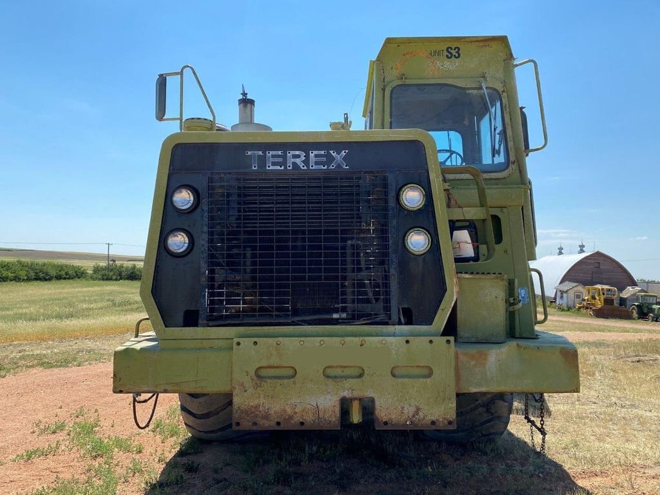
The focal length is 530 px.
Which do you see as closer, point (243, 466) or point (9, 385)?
point (243, 466)

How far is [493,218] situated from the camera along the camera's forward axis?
4352mm

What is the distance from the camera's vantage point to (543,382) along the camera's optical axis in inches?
121

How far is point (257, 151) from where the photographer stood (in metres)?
3.38

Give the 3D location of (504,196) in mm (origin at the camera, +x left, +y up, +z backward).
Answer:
(-1401, 412, -4262)

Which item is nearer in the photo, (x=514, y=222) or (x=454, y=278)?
(x=454, y=278)

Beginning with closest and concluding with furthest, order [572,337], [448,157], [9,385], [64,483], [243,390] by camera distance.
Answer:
[243,390], [64,483], [448,157], [9,385], [572,337]

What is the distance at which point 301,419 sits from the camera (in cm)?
302

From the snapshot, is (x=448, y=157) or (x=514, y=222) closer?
(x=514, y=222)

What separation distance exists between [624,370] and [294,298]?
724 centimetres

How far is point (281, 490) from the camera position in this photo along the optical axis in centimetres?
364

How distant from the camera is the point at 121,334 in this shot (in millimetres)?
14984

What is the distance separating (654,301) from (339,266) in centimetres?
3318

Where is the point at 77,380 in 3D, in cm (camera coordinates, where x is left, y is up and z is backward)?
(363, -191, -761)

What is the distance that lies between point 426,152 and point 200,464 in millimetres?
2893

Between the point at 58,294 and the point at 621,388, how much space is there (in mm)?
40167

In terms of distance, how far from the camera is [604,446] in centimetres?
454

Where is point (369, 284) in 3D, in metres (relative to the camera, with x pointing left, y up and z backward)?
(-0.25, -0.23, -3.29)

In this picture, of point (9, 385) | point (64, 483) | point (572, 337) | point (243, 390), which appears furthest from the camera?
point (572, 337)

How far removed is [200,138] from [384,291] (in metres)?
1.52

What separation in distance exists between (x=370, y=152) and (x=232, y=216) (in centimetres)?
97

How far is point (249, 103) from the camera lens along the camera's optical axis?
5.36 meters

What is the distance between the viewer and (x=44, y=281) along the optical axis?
167ft
